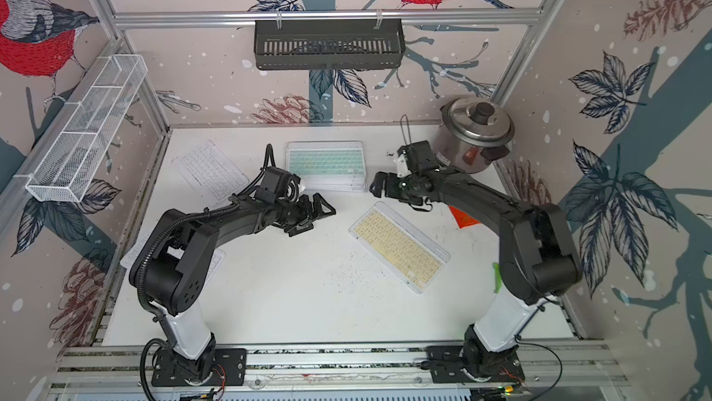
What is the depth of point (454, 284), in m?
0.881
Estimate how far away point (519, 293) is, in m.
0.501
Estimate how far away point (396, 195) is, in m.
0.860
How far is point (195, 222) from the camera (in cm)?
52.8
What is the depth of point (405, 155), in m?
0.799
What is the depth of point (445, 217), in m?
0.994
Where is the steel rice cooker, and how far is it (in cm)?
(475, 124), 96.6 cm
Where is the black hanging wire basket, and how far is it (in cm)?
(309, 48), 106.7 cm
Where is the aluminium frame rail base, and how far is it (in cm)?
(589, 366), 76.1 cm
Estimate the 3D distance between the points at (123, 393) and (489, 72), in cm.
131.3
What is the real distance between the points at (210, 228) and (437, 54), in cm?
89.4
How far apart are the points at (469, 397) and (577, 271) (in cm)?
41.5
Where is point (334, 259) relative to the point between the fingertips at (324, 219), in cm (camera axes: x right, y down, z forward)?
2.8, 10.9, 0.6
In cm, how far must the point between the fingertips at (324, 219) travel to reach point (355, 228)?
11.7
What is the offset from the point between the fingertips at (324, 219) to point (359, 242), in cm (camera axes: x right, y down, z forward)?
10.1, 7.1, 3.8
